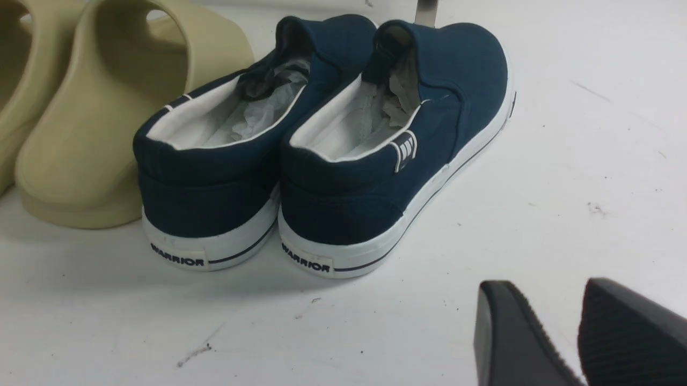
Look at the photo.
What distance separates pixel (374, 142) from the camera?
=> 28 cm
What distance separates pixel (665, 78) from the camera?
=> 39 cm
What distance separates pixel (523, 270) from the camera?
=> 25 cm
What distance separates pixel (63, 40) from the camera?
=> 32 cm
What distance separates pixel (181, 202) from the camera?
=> 22 cm
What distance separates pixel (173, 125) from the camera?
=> 24 cm
